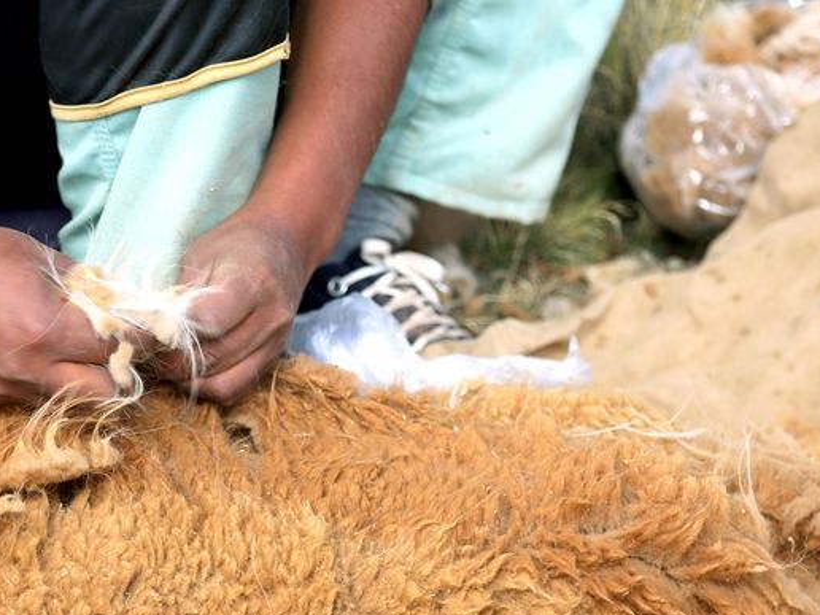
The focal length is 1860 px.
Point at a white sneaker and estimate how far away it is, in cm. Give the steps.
Location: (401, 291)
Opposite edges: (351, 256), (471, 337)
Size in the image = sqrt((471 - 351)^2 + (337 - 256)^2) = 145 px
Actual size: about 10.8 cm
Distance = focal length * actual size / size in the image = 1860 * 10.8 / 145 = 138.5 cm
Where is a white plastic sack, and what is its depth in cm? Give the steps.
Location: (407, 369)
Opposite edges: (293, 334), (588, 382)
Size in the image = sqrt((588 - 293)^2 + (382 - 334)^2) = 299 px
Actual size: about 19.6 cm
Distance = focal length * actual size / size in the image = 1860 * 19.6 / 299 = 121.9 cm
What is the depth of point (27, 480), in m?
0.963
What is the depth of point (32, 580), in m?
0.939
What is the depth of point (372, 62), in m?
1.199
